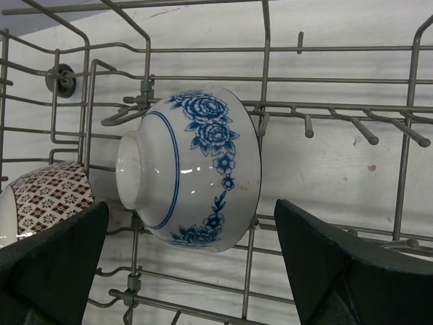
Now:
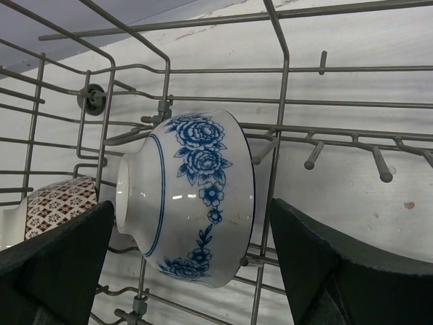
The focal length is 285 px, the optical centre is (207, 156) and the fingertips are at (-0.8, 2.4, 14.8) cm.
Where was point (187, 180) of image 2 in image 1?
[200, 151]
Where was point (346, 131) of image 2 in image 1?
[323, 105]
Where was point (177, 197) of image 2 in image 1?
[192, 168]
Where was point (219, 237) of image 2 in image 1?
[231, 203]
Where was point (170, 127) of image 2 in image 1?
[174, 104]
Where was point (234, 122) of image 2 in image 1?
[234, 98]
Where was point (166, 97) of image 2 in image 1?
[148, 76]
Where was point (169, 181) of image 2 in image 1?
[182, 153]
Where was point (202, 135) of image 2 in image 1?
[209, 109]
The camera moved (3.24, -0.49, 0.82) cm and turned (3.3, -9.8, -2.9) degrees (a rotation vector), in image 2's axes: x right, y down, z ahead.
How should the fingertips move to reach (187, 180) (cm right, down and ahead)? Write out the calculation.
In image 1: (200, 151)
Lens distortion: small
With the camera's turn undone = (200, 151) rotated by (-3.3, 9.8, 2.9) degrees = (249, 168)
Disparity in x = 249 - 187 = 62 px
Pixels from centre = 249 - 207 = 42 px
Depth = (focal length · move right - pixels from centre · move ahead) / disparity = (285 · 3.24 - 42 · 0.82) / 62 = (923.4 - 34.44) / 62 = 888.96 / 62 = 14.3 cm
Right of the camera = (x - centre x) · depth / focal length = (187 - 207) · 14.3 / 285 = -1.0 cm
Down from the camera = (y - centre y) · depth / focal length = (180 - 156) · 14.3 / 285 = 1.2 cm
Offset = (right, down, depth) - fingertips = (-1.0, 1.2, 14.3) - (-0.8, 2.4, 14.8) = (-0.2, -1.2, -0.5) cm
Between the fingers? maybe
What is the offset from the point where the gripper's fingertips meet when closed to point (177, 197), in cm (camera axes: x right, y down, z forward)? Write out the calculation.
In image 1: (192, 168)
Lens distortion: small
With the camera's turn undone = (192, 168) rotated by (-3.3, 9.8, 2.9) degrees = (240, 185)
Disparity in x = 240 - 177 = 63 px
Pixels from centre = 240 - 207 = 33 px
Depth = (focal length · move right - pixels from centre · move ahead) / disparity = (285 · 3.24 - 33 · 0.82) / 63 = (923.4 - 27.06) / 63 = 896.34 / 63 = 14.2 cm
Right of the camera = (x - centre x) · depth / focal length = (177 - 207) · 14.2 / 285 = -1.5 cm
Down from the camera = (y - centre y) · depth / focal length = (197 - 156) · 14.2 / 285 = 2.0 cm
Offset = (right, down, depth) - fingertips = (-1.5, 2.0, 14.2) - (-0.8, 2.4, 14.8) = (-0.7, -0.4, -0.6) cm
Between the fingers? yes
